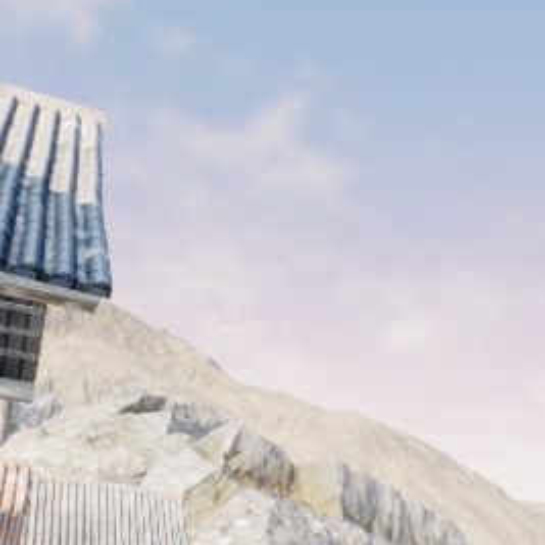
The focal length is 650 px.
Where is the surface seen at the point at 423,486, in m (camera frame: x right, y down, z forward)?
(17.53, 26.41, 81.19)

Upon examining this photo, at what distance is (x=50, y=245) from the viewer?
15.6 ft

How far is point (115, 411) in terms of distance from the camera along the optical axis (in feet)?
158

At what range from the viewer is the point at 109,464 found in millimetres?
42104

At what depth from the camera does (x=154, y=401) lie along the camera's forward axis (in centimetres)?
5253

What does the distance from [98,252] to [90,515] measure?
11913 millimetres

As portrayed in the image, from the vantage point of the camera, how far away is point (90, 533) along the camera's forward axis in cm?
1427

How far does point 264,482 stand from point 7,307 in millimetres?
33284

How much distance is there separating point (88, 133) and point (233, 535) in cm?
2509

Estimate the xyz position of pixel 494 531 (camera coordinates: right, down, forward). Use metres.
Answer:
(23.53, 28.76, 74.03)

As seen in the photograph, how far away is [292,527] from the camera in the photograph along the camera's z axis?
29.5 metres

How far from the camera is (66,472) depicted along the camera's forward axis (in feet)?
139

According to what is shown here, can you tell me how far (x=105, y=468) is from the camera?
42.1 m

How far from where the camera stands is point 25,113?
6.99 metres

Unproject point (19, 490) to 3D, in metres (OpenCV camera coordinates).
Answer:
(-4.37, 3.77, 10.34)

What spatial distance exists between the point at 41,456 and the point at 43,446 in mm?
735
